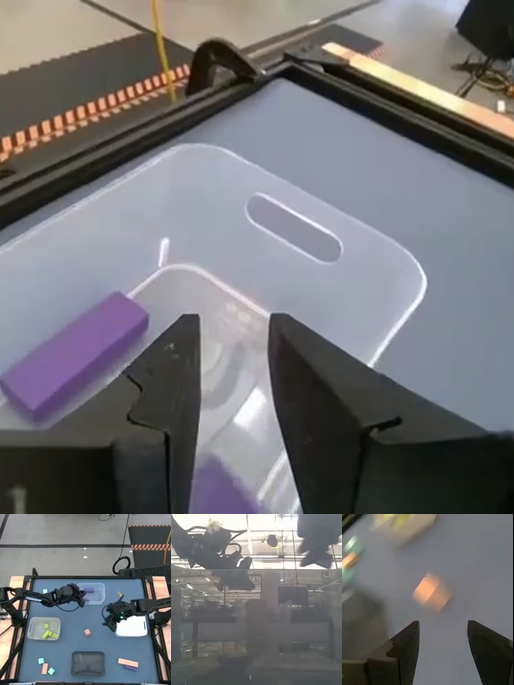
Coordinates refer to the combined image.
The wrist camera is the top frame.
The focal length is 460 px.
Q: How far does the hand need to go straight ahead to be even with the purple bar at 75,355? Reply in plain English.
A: The gripper's remaining advance to be level with the purple bar at 75,355 is 9.0 centimetres.
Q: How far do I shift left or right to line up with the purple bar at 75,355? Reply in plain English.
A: The left/right displacement of the purple bar at 75,355 relative to the tool tip is 6.4 centimetres to the left.
